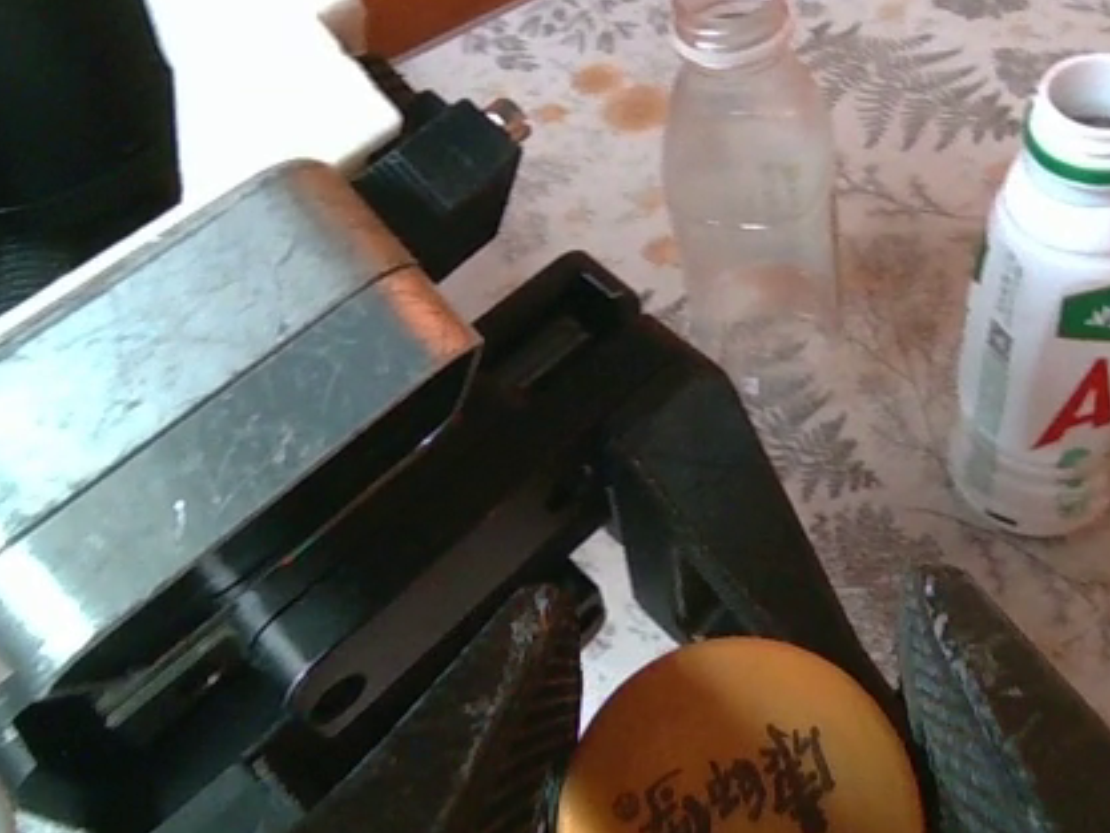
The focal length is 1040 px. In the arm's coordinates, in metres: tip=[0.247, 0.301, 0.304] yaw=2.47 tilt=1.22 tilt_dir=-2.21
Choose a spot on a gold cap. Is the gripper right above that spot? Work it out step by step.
Gold cap: pixel (741, 775)
Spot straight below the gripper: below the image
Offset right in the image ~ 0.001 m
Offset up in the image ~ -0.016 m (measured parallel to the ground, though from here the point appears above the landing spot)
Image right, in the arm's axes = (cos(yaw), sin(yaw)) = (cos(2.47), sin(2.47)) = (-0.783, 0.622)
Image up, in the arm's axes = (-sin(yaw), cos(yaw)) = (-0.622, -0.783)
Move = offset right * image right + offset up * image up = 0.001 * (-0.783, 0.622) + (-0.016) * (-0.622, -0.783) = (0.009, 0.013) m
Target = tip + move = (0.247, 0.301) + (0.009, 0.013) = (0.256, 0.314) m
Distance to move = sqrt(0.009**2 + 0.013**2) = 0.016 m
Lined up (within 0.02 m)? 0.016 < 0.02, so yes
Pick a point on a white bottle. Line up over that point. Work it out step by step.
White bottle: pixel (1066, 288)
Spot straight below the gripper: below the image
Offset right in the image ~ 0.085 m
Offset up in the image ~ 0.161 m
Image right, in the arm's axes = (cos(yaw), sin(yaw)) = (cos(2.47), sin(2.47)) = (-0.783, 0.622)
Image up, in the arm's axes = (-sin(yaw), cos(yaw)) = (-0.622, -0.783)
Move = offset right * image right + offset up * image up = 0.085 * (-0.783, 0.622) + 0.161 * (-0.622, -0.783) = (-0.167, -0.073) m
Target = tip + move = (0.247, 0.301) + (-0.167, -0.073) = (0.080, 0.228) m
Distance to move = sqrt((-0.167)**2 + (-0.073)**2) = 0.182 m
Lined up to begin with (within 0.02 m)? 0.182 >= 0.02, so no
